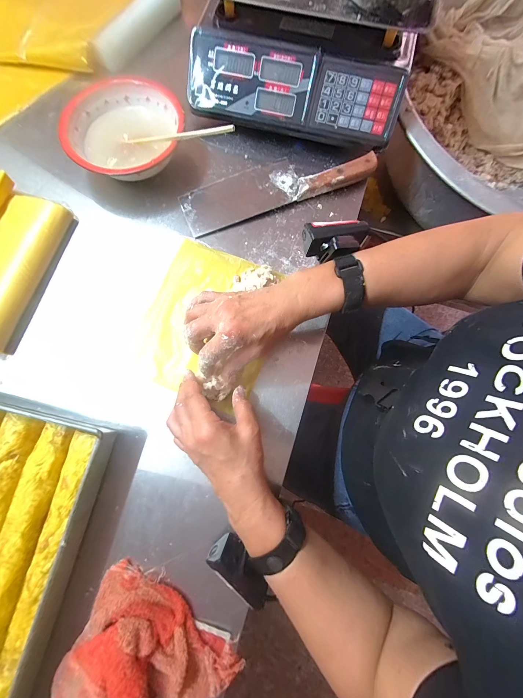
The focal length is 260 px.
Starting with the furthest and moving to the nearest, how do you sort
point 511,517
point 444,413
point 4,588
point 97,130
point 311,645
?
point 97,130 → point 4,588 → point 311,645 → point 444,413 → point 511,517

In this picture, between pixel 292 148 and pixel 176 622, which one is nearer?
pixel 176 622

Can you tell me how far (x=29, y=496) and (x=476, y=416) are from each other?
43.2 cm

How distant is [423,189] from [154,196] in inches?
18.81

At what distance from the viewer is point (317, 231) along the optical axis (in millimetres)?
289

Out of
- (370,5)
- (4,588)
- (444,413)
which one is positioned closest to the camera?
(444,413)

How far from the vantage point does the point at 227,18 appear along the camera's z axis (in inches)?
15.30

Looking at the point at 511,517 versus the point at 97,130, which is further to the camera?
the point at 97,130

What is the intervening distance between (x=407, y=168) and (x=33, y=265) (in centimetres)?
65.8

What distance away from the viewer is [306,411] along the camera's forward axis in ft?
1.62

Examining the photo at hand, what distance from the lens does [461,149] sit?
58.9 centimetres

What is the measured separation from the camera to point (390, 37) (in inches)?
13.99

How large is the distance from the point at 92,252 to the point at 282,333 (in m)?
0.37

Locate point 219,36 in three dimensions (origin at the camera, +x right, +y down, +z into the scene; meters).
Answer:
(-0.060, -0.444, 0.376)

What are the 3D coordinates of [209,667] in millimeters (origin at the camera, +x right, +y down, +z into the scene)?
(-53, 329, 273)

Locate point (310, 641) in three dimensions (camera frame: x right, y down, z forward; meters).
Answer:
(0.045, 0.264, 0.239)

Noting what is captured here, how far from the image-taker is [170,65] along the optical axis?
1.752 ft

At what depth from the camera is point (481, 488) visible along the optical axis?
166 millimetres

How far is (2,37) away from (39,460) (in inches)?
27.82

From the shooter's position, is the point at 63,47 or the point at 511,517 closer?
the point at 511,517

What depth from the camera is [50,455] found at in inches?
11.65

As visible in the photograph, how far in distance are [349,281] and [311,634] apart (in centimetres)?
33.2

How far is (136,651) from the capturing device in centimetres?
25.0
